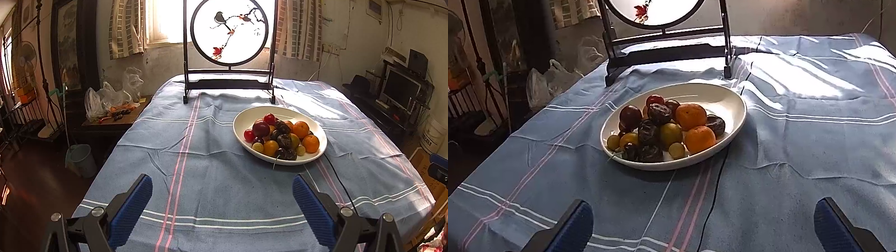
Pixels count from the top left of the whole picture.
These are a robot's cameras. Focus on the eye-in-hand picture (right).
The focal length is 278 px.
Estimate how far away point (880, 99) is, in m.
0.460
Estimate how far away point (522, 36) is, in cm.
146.6
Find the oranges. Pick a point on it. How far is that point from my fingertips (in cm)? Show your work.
Where the fingertips would meet: pixel (707, 199), depth ≈ 12.9 cm
Oranges: pixel (699, 137), depth ≈ 39.8 cm
Forward = object depth - fingertip depth = 39.8 - 12.9 = 26.9 cm
Right of the fingertips ≈ -0.8 cm
Down from the fingertips ≈ -1.6 cm
Distance = √(forward² + right² + down²) = √(26.9² + (-0.8)² + (-1.6)²) = 27.0 cm
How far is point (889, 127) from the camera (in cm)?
38.9
